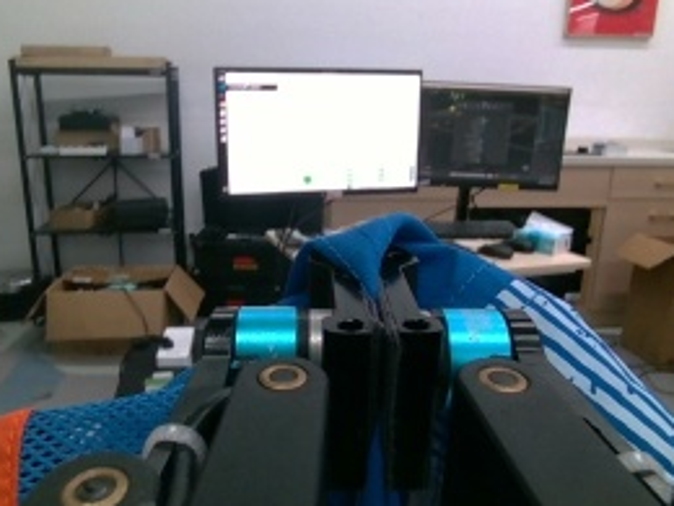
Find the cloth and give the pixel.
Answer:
(589, 369)

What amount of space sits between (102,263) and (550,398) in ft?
10.364

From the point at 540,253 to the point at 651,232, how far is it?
1.405m

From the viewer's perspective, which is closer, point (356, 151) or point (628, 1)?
point (356, 151)

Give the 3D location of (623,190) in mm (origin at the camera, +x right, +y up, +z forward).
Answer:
(1319, 287, 2681)

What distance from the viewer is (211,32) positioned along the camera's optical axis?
9.188 feet

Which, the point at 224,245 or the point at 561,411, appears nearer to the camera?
the point at 561,411

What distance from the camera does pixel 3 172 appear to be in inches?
109.37

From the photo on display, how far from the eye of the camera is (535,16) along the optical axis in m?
3.033

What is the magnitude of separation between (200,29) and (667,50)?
2.502 m

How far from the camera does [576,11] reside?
10.063 ft

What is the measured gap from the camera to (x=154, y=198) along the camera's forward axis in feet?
9.348

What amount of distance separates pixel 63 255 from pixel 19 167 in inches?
19.67

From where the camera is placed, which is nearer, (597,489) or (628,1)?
(597,489)

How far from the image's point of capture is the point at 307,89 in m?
1.598

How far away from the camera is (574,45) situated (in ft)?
10.164

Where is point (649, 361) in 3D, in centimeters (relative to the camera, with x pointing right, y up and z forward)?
(133.0, -46.6, 246.7)

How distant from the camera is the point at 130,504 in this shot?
5.0 cm
